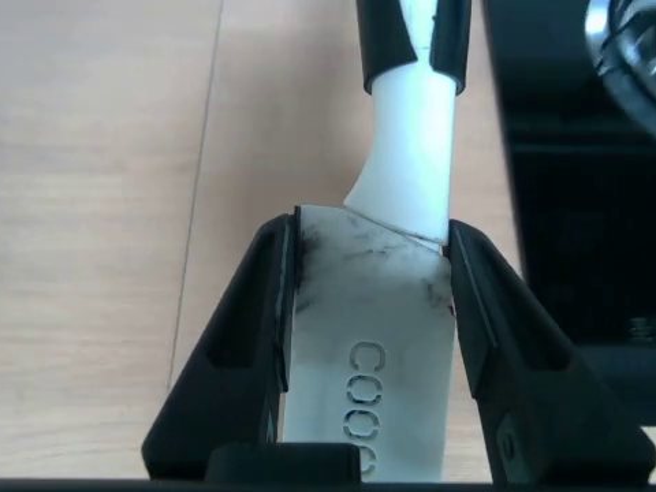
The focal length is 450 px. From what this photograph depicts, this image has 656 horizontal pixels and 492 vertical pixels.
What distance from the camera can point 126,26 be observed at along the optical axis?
35.1cm

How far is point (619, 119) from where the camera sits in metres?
0.31

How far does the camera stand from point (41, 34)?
34.8cm

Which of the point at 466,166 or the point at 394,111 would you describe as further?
the point at 466,166

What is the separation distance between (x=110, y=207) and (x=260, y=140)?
0.11 meters

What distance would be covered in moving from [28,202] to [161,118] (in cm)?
10.3

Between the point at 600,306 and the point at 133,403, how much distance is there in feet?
0.91

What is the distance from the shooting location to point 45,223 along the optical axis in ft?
0.94

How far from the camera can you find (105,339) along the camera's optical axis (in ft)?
0.85

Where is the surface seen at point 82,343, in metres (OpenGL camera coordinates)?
(-0.142, -0.056, -0.259)

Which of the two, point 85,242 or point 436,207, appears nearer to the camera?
point 436,207

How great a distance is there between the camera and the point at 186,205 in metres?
0.29

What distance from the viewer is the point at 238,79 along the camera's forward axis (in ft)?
1.09

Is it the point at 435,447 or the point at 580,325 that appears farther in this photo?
the point at 580,325

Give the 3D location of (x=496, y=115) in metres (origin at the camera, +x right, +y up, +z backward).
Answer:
(0.120, 0.093, -0.315)

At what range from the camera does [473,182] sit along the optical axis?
29.5 cm

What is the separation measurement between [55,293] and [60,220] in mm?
49

